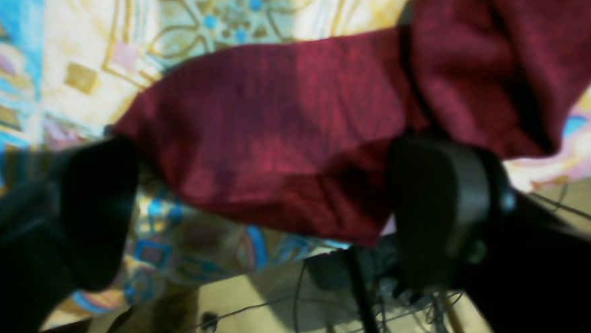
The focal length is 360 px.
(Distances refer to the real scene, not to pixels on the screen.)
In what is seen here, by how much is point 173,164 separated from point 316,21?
0.057 m

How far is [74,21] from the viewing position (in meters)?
0.090

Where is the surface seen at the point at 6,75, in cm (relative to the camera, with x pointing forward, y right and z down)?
(9.4, -7.8, -2.5)

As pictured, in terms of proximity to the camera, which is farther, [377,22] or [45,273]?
[377,22]

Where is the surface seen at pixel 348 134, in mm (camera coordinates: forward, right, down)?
(105, 15, -9)

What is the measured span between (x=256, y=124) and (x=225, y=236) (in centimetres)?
4.9

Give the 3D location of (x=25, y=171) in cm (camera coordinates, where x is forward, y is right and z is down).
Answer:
(10.9, -8.5, 0.2)

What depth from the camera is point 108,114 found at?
103mm

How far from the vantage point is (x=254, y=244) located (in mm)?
134

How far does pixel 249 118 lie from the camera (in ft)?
0.337

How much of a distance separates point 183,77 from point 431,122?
6.7 centimetres

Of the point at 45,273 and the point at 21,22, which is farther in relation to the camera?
the point at 21,22

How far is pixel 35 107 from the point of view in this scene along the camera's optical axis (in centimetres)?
10.0

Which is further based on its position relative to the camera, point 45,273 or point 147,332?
point 147,332

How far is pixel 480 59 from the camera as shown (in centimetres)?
9.7

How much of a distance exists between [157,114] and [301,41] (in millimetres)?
45

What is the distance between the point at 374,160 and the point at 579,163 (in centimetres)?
7.6

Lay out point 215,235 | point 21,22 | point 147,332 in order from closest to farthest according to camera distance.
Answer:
point 21,22, point 215,235, point 147,332

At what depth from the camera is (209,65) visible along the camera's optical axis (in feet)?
0.324

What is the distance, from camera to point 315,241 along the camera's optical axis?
0.438 feet

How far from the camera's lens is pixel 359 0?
3.78 inches

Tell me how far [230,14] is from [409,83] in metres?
0.050

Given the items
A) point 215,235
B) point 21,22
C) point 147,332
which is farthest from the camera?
point 147,332
